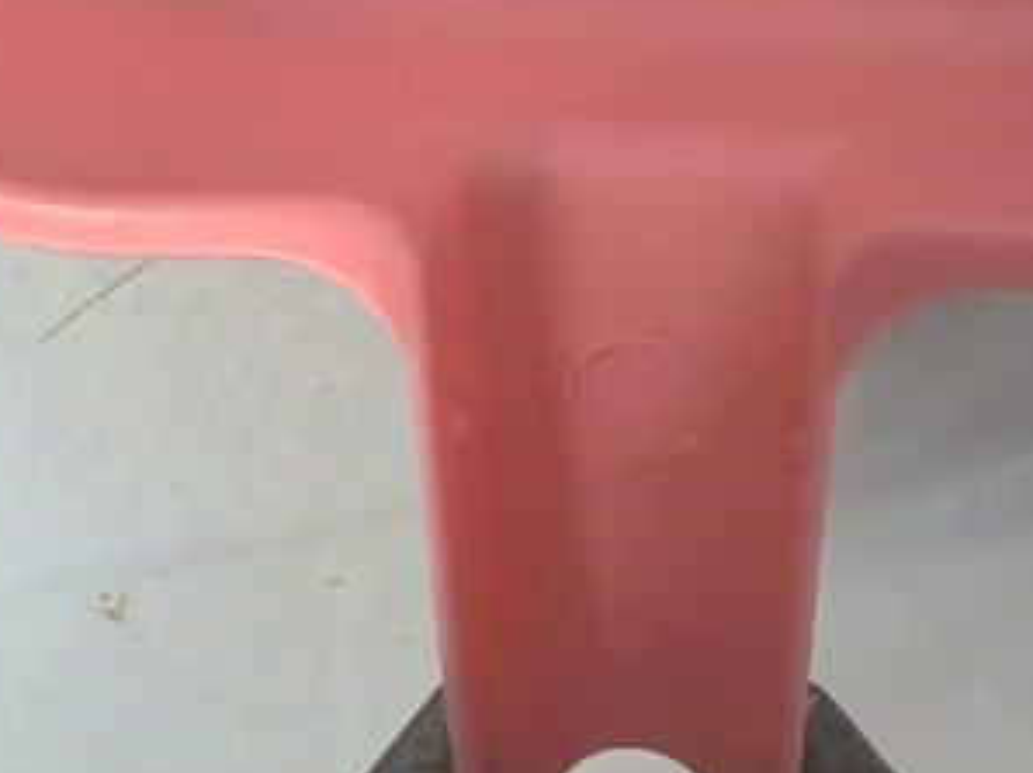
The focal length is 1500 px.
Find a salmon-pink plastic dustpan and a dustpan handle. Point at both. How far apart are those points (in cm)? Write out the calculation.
Salmon-pink plastic dustpan: pixel (688, 32), depth ≈ 10.8 cm
Dustpan handle: pixel (625, 396), depth ≈ 9.8 cm
Gap across the image ≈ 2.7 cm
Depth gap = 10.8 - 9.8 = 1.0 cm
Distance = √(gap across the image² + depth gap²) = √(2.7² + 1.0²) = 2.9 cm
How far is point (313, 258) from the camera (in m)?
0.094
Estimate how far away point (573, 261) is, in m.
0.095
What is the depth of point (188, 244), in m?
0.094
